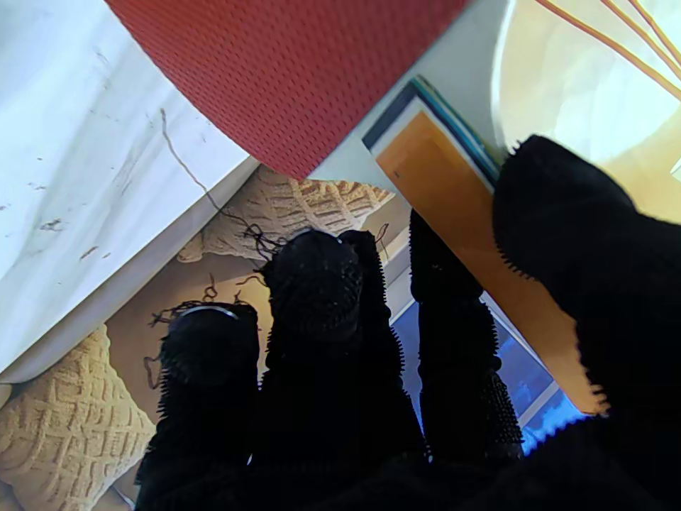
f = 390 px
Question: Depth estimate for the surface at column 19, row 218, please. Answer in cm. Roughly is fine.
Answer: Estimated at 26 centimetres.

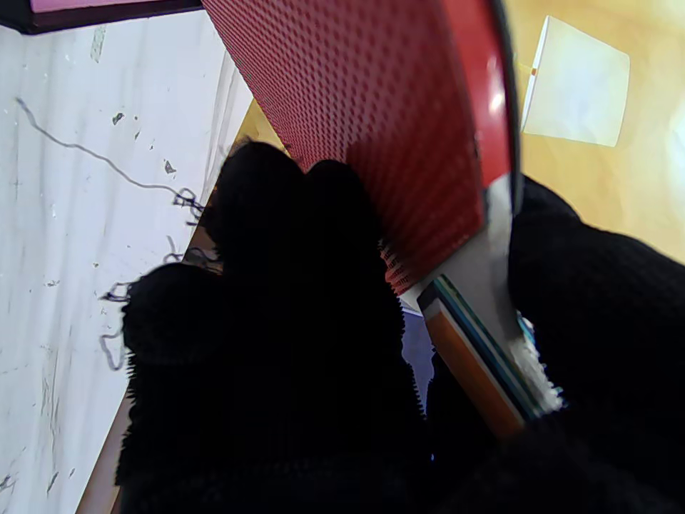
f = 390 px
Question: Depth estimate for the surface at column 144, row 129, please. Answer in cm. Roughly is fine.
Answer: Estimated at 34 centimetres.

